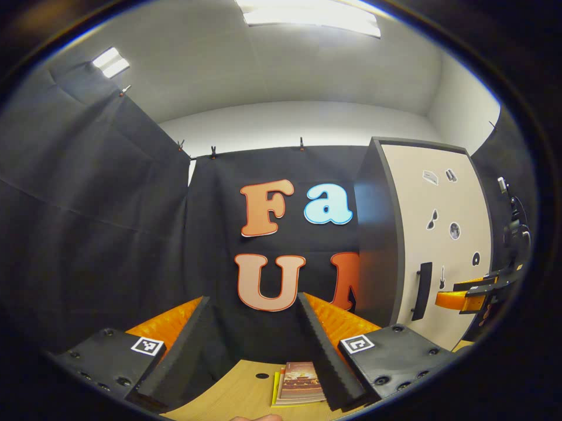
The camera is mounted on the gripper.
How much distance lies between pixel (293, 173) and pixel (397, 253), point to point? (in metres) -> roughly 0.750 metres
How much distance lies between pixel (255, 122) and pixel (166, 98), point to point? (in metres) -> roughly 1.079 metres
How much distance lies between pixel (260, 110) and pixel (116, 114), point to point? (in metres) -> roughly 1.525 metres
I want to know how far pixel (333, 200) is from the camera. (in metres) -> Depth: 0.870 metres.
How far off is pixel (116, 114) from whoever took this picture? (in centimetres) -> 40.4 centimetres, roughly.
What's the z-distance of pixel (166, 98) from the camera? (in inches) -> Approximately 54.9 inches.
